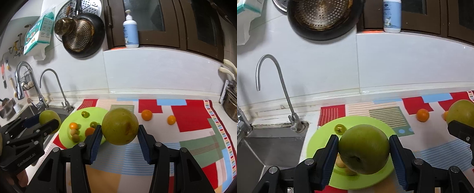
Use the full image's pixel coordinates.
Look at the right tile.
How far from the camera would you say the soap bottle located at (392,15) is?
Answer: 33.9 cm.
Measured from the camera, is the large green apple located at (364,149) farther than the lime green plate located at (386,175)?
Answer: No.
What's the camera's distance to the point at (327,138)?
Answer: Approximately 31.5 cm.
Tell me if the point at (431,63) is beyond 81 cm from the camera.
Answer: No.
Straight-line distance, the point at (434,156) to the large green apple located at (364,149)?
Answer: Roughly 24.9 cm.
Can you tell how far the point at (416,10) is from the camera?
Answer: Depth: 38.3 cm.
